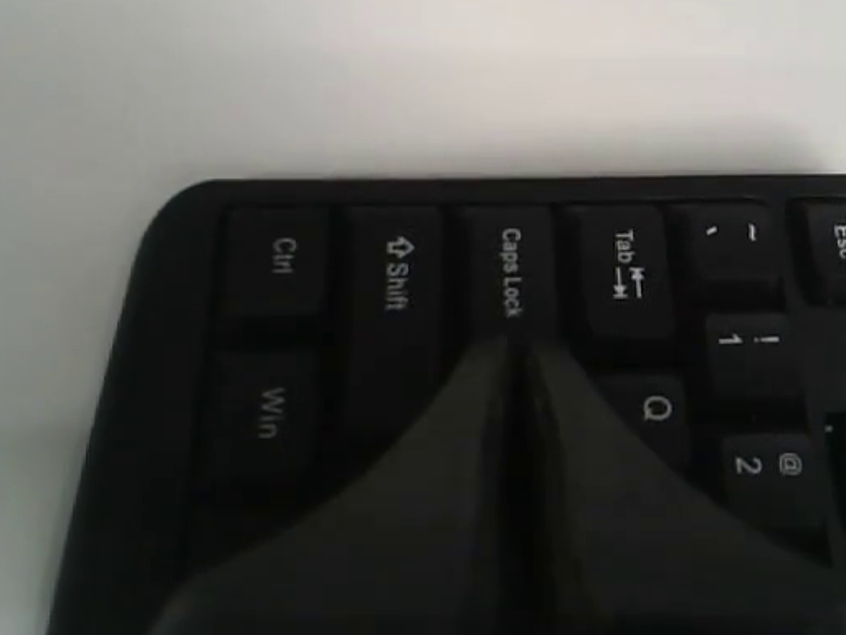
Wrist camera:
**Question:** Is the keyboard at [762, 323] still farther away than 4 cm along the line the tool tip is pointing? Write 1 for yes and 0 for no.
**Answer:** 0

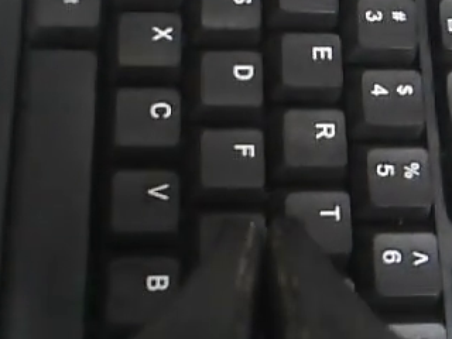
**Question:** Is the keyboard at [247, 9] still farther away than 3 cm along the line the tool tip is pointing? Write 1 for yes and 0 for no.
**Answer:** 1

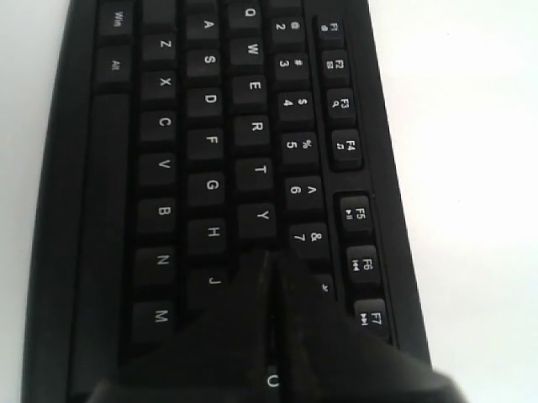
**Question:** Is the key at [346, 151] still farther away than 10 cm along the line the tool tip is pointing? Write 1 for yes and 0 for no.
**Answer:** 0

